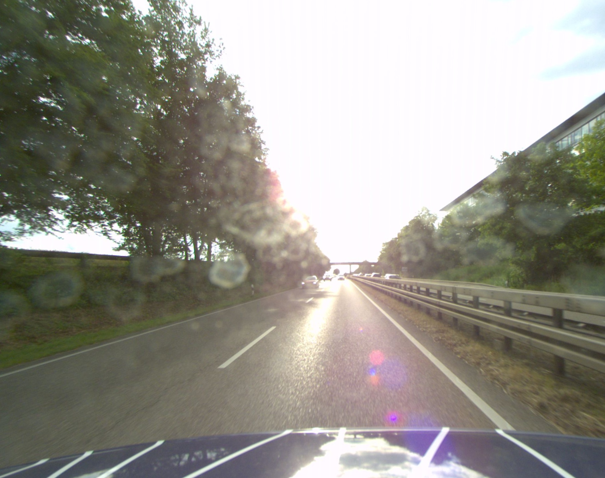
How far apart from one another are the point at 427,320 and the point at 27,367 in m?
9.35

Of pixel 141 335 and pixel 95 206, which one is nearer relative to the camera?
pixel 141 335

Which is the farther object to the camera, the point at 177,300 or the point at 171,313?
the point at 177,300

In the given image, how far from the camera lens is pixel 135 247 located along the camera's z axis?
18145mm

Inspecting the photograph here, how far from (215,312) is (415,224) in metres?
48.9

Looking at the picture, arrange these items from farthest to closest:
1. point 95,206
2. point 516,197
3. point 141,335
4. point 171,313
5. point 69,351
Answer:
1. point 516,197
2. point 171,313
3. point 95,206
4. point 141,335
5. point 69,351

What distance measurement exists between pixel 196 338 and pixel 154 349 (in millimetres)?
1213

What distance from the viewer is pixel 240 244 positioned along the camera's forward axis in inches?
1316

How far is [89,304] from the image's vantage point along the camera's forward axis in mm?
13900

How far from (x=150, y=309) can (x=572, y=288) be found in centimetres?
2599

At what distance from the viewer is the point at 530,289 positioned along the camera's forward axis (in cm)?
2241

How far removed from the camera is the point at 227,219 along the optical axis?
889 inches

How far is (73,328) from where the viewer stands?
1176 centimetres

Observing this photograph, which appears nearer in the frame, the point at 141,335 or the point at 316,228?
the point at 141,335

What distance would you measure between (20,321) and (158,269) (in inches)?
310

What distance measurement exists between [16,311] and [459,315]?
1341 centimetres

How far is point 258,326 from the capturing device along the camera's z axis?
1012 centimetres

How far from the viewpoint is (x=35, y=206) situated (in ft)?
37.1

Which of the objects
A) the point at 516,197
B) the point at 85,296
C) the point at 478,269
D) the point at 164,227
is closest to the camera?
the point at 85,296

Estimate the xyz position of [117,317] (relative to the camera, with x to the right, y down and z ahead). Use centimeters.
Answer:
(-796, 353, 1428)

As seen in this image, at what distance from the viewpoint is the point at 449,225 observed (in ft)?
186

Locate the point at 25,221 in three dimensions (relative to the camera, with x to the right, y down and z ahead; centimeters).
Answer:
(-1003, -53, 1294)

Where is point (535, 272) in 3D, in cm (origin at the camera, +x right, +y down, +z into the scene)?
(1929, 264, 2261)
